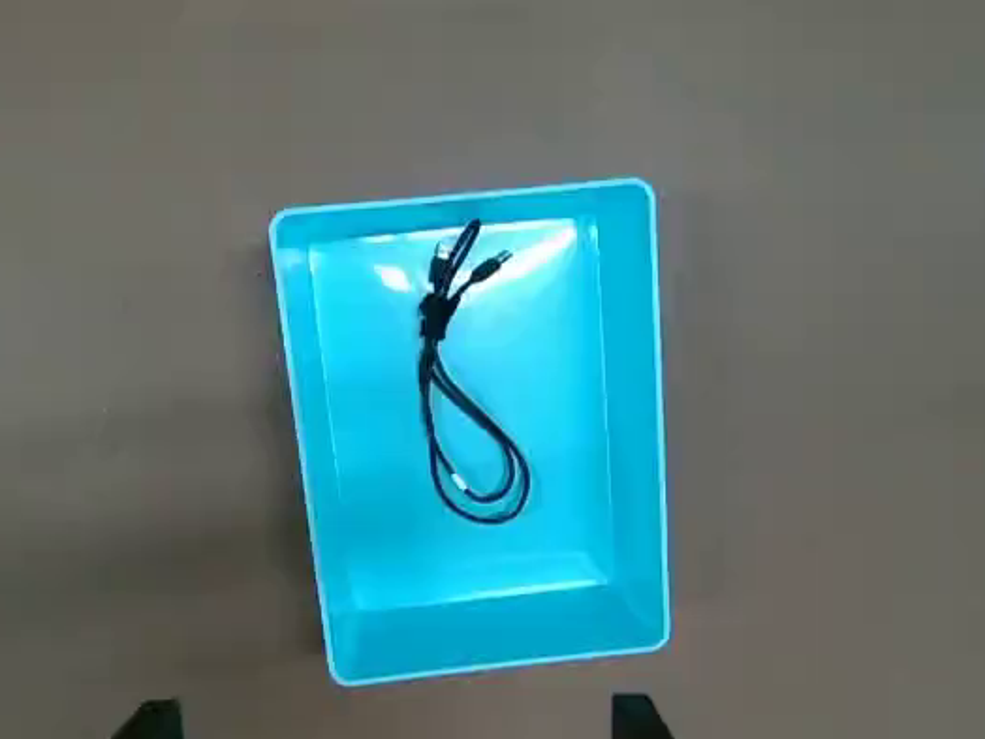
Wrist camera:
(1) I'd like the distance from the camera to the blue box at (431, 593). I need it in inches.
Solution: 23.5 inches.
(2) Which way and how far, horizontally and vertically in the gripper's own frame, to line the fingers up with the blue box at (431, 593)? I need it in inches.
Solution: 0.1 inches to the left, 4.6 inches down.
